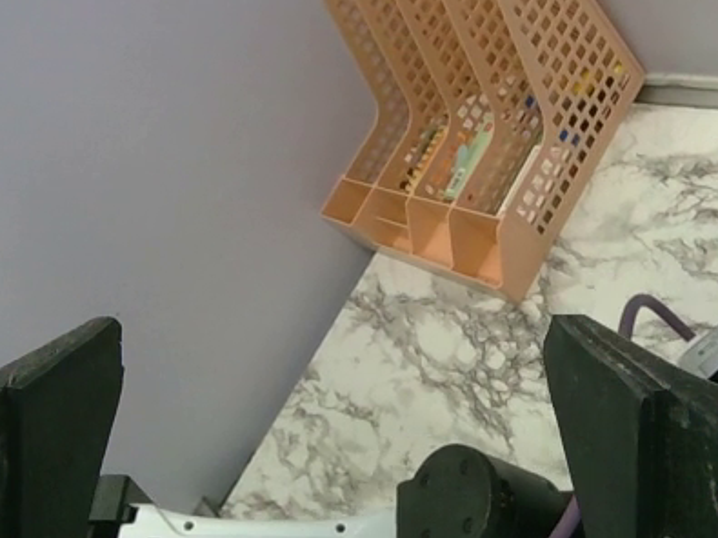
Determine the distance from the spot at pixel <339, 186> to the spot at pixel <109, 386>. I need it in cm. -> around 88.3 cm
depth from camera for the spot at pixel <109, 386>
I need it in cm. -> around 14.0 cm
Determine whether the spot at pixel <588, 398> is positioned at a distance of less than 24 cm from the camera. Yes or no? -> yes
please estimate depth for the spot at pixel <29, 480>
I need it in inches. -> around 4.2 in
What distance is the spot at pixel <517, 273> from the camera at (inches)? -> around 31.0 in
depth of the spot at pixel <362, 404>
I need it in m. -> around 0.902 m
